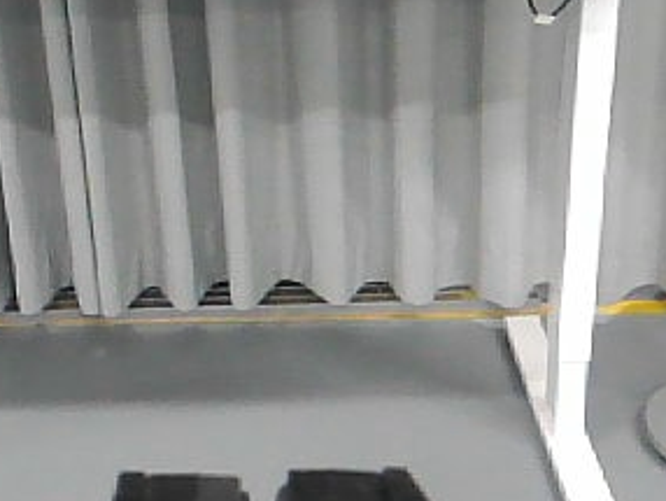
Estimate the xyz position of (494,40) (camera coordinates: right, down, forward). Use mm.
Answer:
(261, -341, 1895)

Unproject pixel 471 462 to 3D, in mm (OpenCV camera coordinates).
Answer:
(201, 310, 1702)

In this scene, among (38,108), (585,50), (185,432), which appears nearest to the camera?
(585,50)

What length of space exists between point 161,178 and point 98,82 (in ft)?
0.64

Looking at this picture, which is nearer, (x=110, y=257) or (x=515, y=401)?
(x=515, y=401)

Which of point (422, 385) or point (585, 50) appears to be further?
point (422, 385)

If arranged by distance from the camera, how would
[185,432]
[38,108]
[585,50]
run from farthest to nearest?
[38,108]
[185,432]
[585,50]

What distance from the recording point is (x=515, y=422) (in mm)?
1795

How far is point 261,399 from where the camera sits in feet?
6.10

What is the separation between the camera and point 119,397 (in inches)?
73.57

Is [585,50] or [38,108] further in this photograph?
[38,108]

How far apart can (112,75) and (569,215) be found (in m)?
0.81

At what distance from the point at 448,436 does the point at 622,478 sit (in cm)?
25.7

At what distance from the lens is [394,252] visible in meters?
2.08

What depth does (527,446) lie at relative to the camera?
1744 mm

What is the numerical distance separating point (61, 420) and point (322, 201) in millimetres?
578

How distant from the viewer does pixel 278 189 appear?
6.678ft

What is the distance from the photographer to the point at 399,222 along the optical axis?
2034 mm

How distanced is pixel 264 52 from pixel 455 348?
1.970 ft

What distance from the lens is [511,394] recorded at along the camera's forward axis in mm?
1870

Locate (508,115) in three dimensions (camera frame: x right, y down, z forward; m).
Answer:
(0.291, -0.225, 1.945)

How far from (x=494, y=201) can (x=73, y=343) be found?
0.78 m

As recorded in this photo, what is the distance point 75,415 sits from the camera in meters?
1.82
